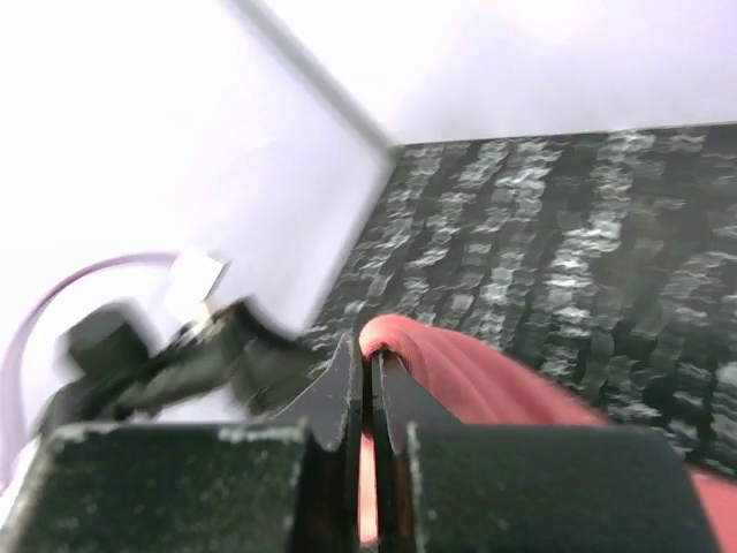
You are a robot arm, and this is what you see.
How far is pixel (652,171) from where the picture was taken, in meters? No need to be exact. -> 0.63
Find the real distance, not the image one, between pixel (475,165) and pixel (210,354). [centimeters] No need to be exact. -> 62
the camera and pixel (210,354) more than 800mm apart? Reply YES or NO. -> NO
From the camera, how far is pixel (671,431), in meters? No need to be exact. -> 0.49
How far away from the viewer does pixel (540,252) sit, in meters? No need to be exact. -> 0.69
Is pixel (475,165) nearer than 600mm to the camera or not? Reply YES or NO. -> NO
